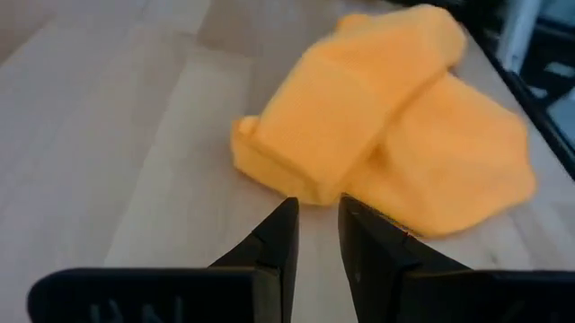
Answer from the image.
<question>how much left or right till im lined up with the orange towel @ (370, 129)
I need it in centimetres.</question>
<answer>right by 4.0 centimeters</answer>
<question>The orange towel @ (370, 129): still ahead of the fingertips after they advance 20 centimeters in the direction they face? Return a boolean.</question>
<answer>false</answer>
